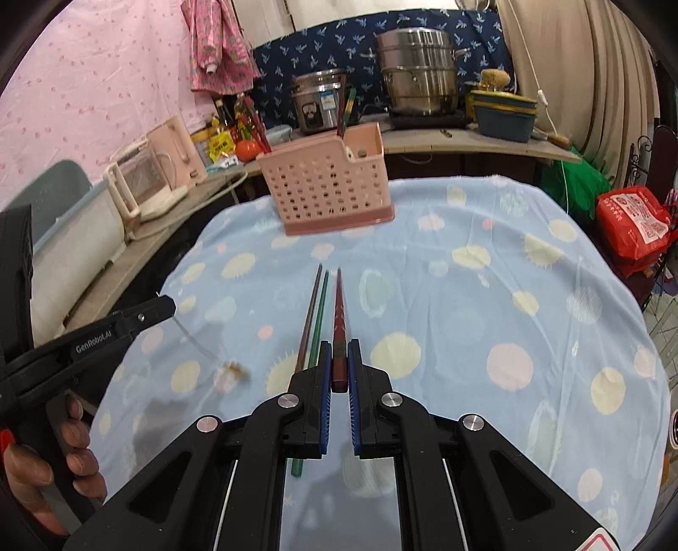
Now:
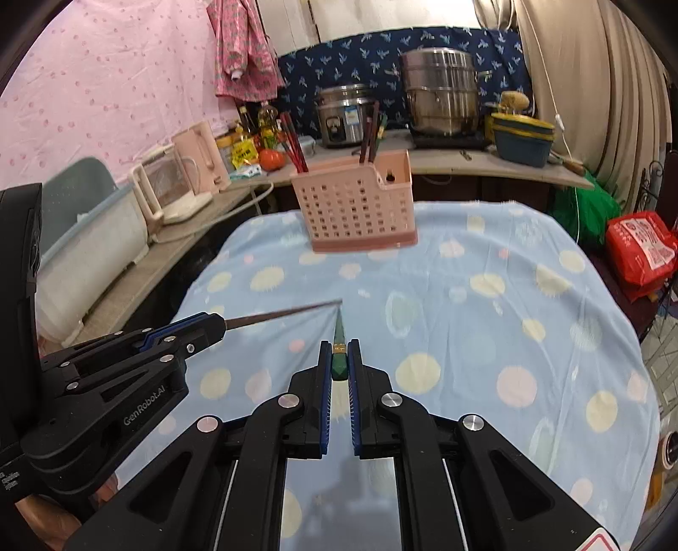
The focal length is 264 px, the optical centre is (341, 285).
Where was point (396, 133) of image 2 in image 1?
[375, 117]
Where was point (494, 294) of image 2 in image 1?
[479, 266]
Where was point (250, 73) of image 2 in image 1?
[225, 67]
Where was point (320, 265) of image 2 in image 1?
[293, 248]
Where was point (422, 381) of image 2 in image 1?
[400, 364]
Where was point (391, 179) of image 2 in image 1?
[363, 155]
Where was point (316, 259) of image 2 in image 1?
[289, 242]
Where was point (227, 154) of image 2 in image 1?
[204, 148]
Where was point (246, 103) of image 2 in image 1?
[222, 96]
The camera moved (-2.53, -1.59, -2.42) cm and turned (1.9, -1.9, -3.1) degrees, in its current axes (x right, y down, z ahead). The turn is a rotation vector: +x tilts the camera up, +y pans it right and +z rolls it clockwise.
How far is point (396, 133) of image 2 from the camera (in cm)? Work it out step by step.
Match in image 1: (375, 117)
Lens distortion: too large to triangulate
Estimated depth ≈ 106.2 cm
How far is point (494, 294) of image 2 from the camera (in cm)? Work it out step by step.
Match in image 1: (479, 266)
Lens distortion: too large to triangulate
Estimated depth ≈ 30.1 cm
